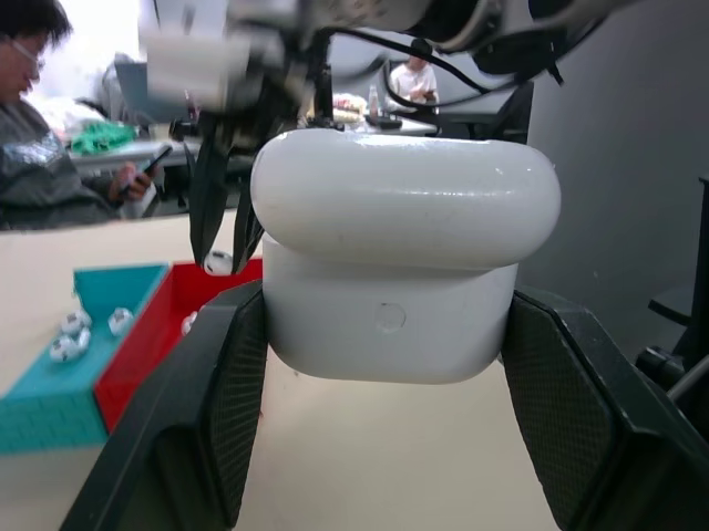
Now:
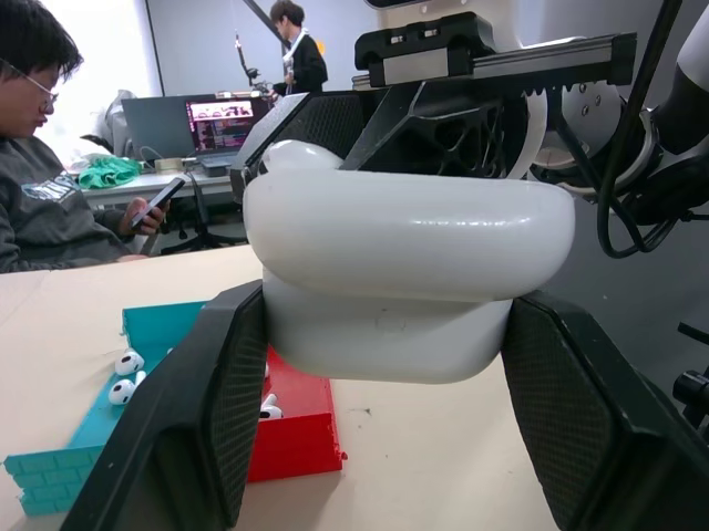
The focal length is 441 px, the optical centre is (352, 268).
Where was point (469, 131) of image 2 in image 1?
moved
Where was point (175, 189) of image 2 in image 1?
[163, 155]
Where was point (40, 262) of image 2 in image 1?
[23, 224]
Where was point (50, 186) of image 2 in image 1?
[36, 149]
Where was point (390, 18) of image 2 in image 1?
out of view
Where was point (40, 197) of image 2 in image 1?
[25, 160]
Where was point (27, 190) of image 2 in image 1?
[11, 152]
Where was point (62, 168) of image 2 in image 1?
[49, 131]
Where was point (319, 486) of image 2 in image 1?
hidden
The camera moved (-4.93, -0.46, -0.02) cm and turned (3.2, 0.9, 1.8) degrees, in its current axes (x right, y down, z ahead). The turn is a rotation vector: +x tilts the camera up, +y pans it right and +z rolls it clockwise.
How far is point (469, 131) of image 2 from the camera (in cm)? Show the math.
Match in image 1: it moved, so can't triangulate
Depth by eye ≈ 11.2 cm
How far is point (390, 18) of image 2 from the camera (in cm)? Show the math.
Match in image 1: out of view, so can't triangulate
Depth by eye ≈ 13.6 cm
